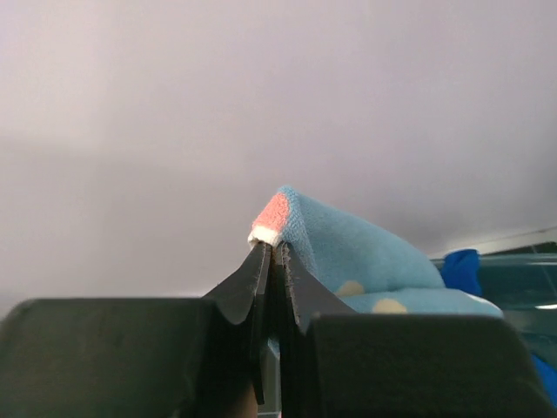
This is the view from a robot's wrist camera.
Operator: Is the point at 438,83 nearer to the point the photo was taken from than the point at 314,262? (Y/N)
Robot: N
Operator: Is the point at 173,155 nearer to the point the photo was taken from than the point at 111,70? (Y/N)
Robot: N
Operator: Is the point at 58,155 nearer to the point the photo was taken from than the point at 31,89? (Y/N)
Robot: N
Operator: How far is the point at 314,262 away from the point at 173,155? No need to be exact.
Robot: That's roughly 29 cm.
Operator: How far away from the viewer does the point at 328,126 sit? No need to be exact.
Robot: Its depth is about 35 cm.
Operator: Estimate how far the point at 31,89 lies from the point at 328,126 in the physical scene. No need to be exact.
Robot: That's roughly 29 cm.
